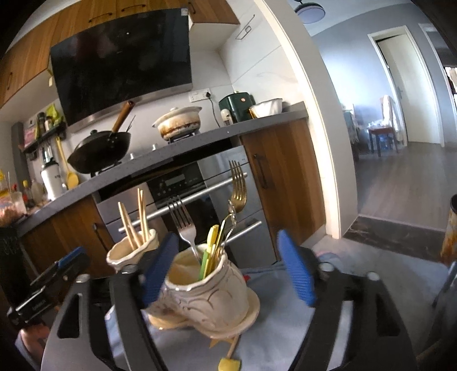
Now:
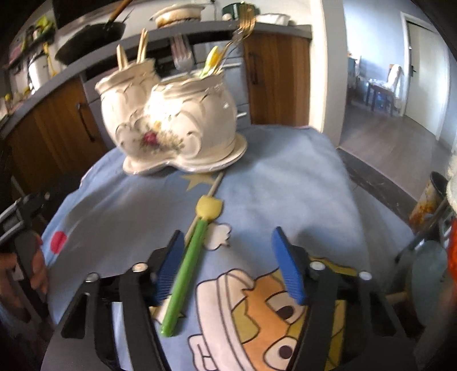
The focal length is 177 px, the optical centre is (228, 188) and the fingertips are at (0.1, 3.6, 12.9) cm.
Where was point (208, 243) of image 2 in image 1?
out of view
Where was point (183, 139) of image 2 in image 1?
[199, 322]
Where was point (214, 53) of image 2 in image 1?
[214, 231]
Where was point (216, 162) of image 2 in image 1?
[231, 331]
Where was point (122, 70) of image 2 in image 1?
[128, 258]
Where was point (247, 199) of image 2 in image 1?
[262, 359]
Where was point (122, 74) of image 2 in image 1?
[129, 261]
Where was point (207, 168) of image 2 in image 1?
[225, 336]
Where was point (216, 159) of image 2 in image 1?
[231, 327]
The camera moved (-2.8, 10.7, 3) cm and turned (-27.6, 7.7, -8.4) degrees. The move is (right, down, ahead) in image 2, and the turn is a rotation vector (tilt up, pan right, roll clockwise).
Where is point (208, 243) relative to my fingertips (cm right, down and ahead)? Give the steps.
Match in image 1: out of view, so can't triangulate
Estimated depth: about 15.0 cm
Right of the camera: about -1.8 cm
Down from the camera: about 4.8 cm
Offset = (right, down, depth) - fingertips = (-1.8, 4.8, 15.0) - (0.1, 3.6, 12.9) = (-1.9, 1.2, 2.1) cm
If I closed now, would that point be between the fingertips? no
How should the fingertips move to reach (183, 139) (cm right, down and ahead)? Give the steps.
Match in image 1: (199, 322)
Lens distortion: too large to triangulate
Estimated depth: about 17.2 cm
Right of the camera: about -4.6 cm
Down from the camera: about -5.0 cm
Offset = (right, down, depth) - fingertips = (-4.6, -5.0, 17.2) - (0.1, 3.6, 12.9) = (-4.7, -8.6, 4.3) cm
If I closed now, would that point be between the fingertips? no
